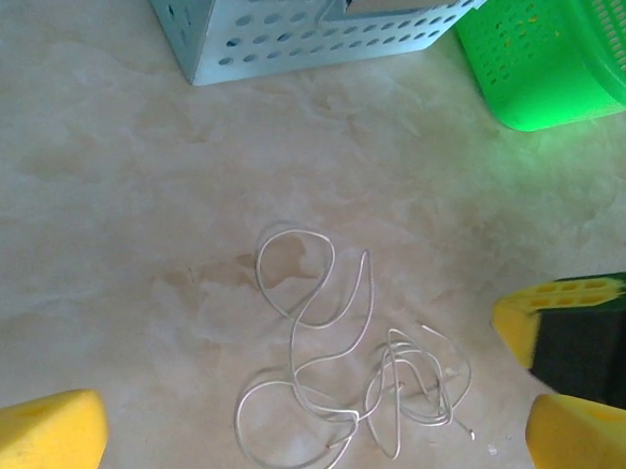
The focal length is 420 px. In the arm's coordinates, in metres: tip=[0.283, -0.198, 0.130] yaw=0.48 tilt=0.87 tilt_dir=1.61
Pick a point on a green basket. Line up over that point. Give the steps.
Green basket: at (554, 62)
Spot straight below the gripper: (200, 402)
Gap right in the image ≈ 0.187 m
Gap up in the image ≈ 0.205 m
Image right, in the arm's axes = (cos(yaw), sin(yaw)) = (cos(0.48), sin(0.48)) = (0.887, 0.462)
Image up, in the arm's axes = (-sin(yaw), cos(yaw)) = (-0.462, 0.887)
Move = gap right * image right + gap up * image up = 0.187 * (0.887, 0.462) + 0.205 * (-0.462, 0.887) = (0.071, 0.268) m
Target = tip + move = (0.283, -0.198) + (0.071, 0.268) = (0.354, 0.070) m
Distance to move = sqrt(0.071^2 + 0.268^2) = 0.277 m
Lined up to begin with (within 0.02 m)? 0.277 >= 0.02, so no
